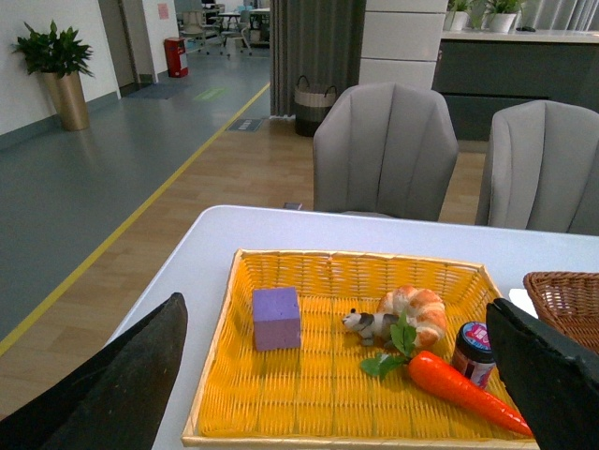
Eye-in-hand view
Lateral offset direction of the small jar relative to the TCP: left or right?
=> right
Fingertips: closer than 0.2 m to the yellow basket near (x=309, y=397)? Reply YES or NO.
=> NO
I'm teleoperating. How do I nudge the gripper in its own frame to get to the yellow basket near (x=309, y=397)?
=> right 0.004 m / down 0.320 m / forward 0.202 m
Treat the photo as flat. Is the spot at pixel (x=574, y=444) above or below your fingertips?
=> below
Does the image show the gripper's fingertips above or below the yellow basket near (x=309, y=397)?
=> above
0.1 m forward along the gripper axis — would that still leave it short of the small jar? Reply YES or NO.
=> YES
